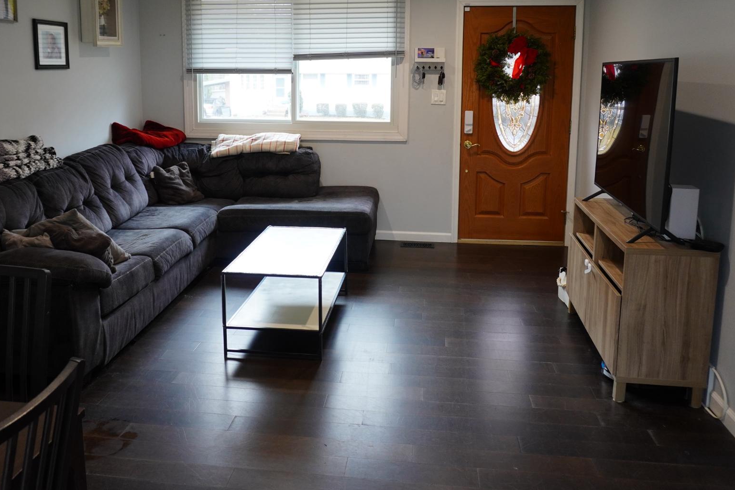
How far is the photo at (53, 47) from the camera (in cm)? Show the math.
Opposite edges: (50, 20), (50, 69)
Physical size ≈ 34.4 cm
Size in pixels = 69 − 20 = 49 px
Focal length ≈ 650 px
Distance from the camera = focal length × physical size ÷ size in pixels = 650 × 34.4 ÷ 49 = 456.3 cm
